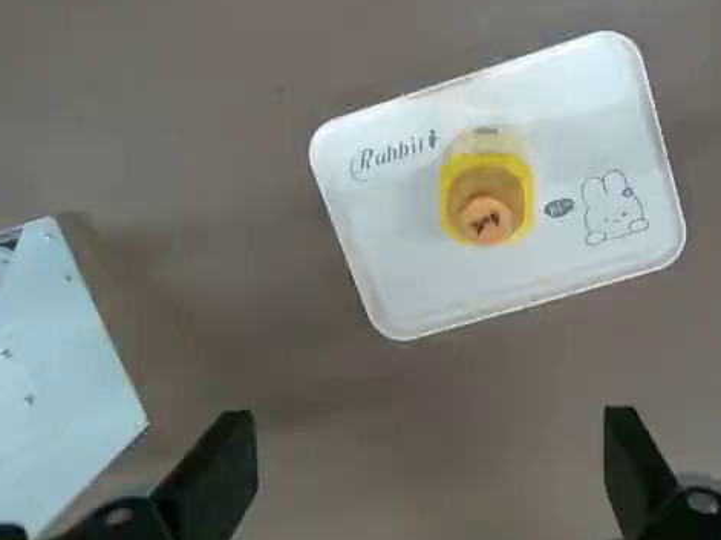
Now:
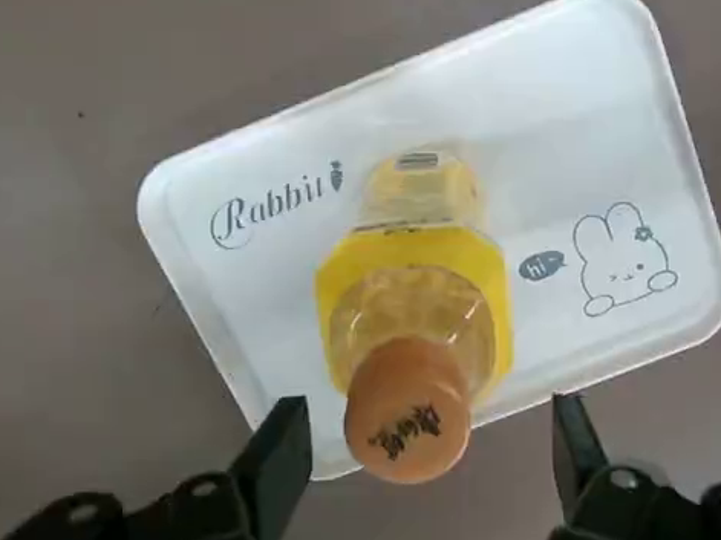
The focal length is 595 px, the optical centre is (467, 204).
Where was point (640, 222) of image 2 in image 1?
[626, 184]
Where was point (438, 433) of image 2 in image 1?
[498, 225]
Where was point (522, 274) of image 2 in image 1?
[546, 212]
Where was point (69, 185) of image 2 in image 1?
[268, 133]
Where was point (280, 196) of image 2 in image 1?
[396, 149]
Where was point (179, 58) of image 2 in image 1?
[344, 59]
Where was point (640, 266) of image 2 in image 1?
[624, 214]
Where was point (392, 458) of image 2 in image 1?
[478, 234]
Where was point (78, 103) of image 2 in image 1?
[281, 83]
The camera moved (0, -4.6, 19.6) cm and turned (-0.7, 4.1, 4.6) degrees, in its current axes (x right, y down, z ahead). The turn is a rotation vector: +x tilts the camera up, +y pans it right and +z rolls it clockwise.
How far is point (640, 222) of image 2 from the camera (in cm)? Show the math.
Match in image 1: (626, 184)
Lens distortion: small
Corrected for the turn = (626, 184) rotated by (0.7, -4.1, -4.6) degrees = (579, 166)
Parallax in x = 579 - 640 = -61 px
Pixels from centre = 579 - 467 = 112 px
Depth = (focal length * move right - pixels from centre * move ahead) / parallax = (595 * 0 - 112 * 19.6) / (-61) = (0 - 2195.2) / (-61) = -2195.2 / (-61) = 36.0 cm
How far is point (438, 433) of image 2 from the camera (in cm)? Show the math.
Match in image 1: (498, 225)
Lens distortion: small
Corrected for the turn = (498, 225) rotated by (0.7, -4.1, -4.6) degrees = (457, 217)
Parallax in y = 217 - 433 = -216 px
Pixels from centre = 217 - 204 = 13 px
Depth = (focal length * move down - pixels from centre * move ahead) / parallax = (595 * (-4.6) - 13 * 19.6) / (-216) = (-2737 - 254.8) / (-216) = -2991.8 / (-216) = 13.9 cm
